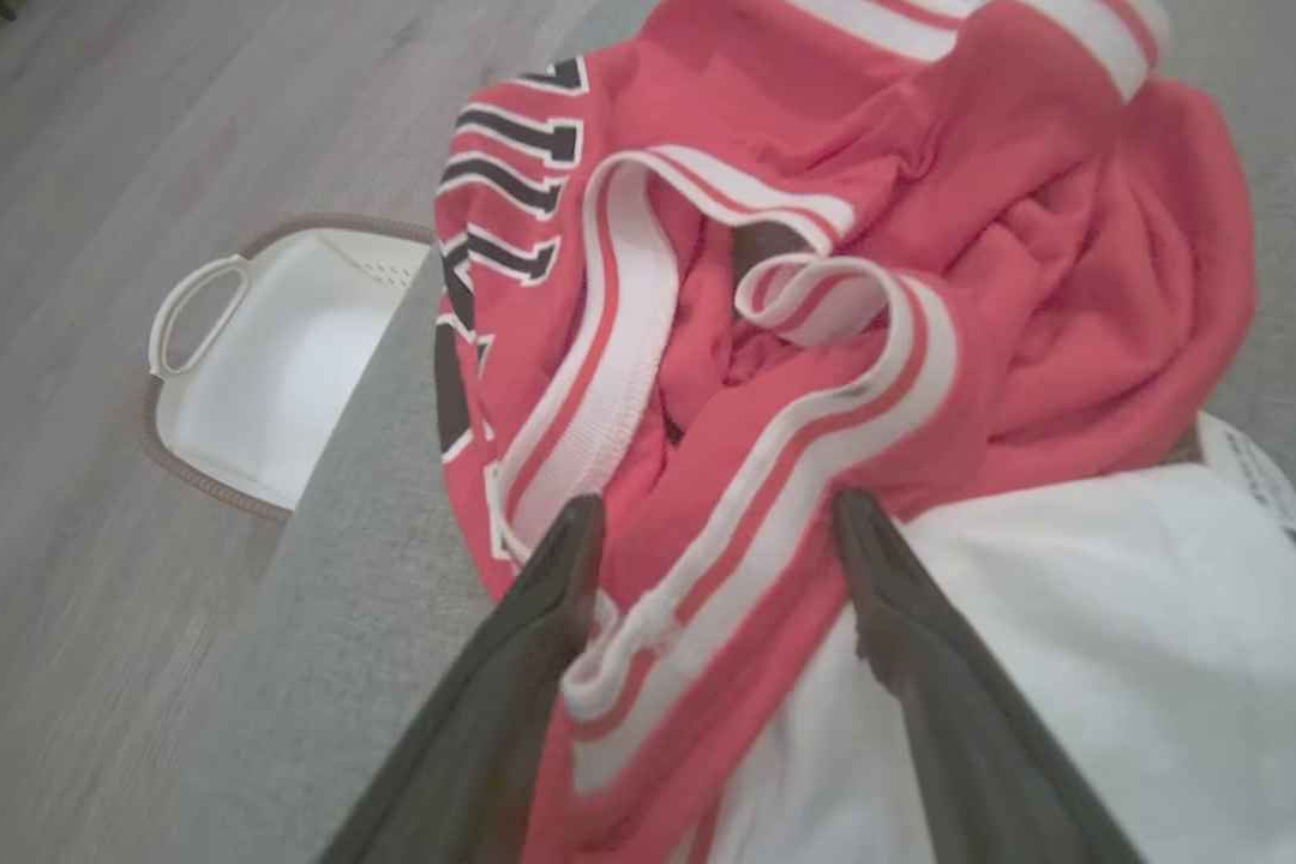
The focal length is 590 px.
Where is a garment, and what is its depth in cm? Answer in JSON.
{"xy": [982, 343], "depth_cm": 9.3}
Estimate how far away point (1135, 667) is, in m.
0.082
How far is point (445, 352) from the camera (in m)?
0.150
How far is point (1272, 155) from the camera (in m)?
0.155
